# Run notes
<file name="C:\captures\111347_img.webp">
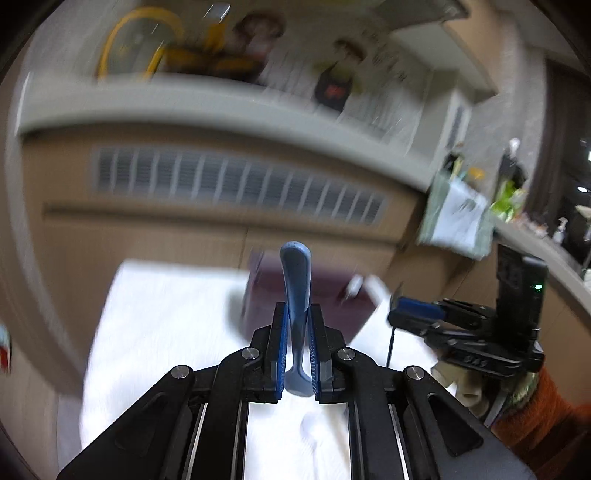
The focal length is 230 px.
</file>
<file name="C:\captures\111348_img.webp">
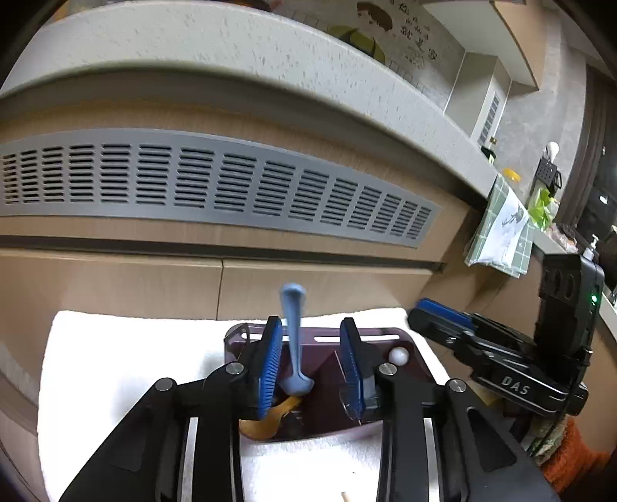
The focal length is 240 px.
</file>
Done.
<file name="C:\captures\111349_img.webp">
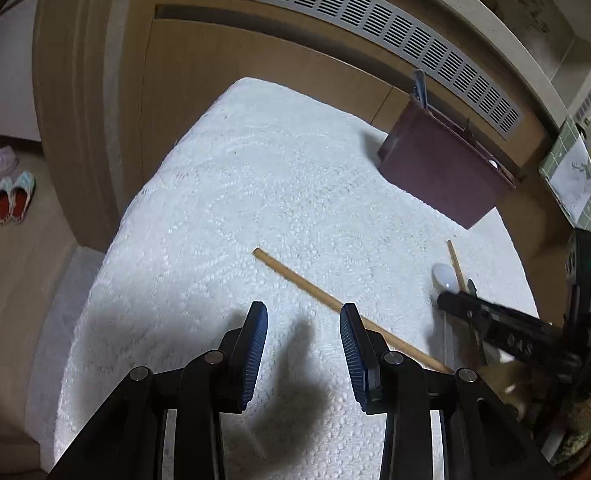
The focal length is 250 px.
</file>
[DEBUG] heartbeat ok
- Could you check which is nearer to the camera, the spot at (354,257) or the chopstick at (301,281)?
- The chopstick at (301,281)
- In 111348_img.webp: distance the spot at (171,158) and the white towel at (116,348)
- Roughly 21.5 cm
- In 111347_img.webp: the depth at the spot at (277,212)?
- Roughly 40.5 cm
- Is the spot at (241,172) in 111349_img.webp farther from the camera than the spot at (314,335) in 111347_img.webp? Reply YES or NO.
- YES
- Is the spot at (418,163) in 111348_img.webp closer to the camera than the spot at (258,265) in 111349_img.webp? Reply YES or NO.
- NO
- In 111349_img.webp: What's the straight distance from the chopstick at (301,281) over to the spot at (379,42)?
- Roughly 38.8 cm
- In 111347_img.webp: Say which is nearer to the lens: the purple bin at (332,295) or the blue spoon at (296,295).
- The blue spoon
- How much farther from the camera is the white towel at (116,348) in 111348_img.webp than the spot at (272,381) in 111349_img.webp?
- 6.5 cm
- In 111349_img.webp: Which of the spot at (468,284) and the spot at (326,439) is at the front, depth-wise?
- The spot at (326,439)
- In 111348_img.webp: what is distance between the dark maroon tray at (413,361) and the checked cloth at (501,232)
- Roughly 43.9 cm
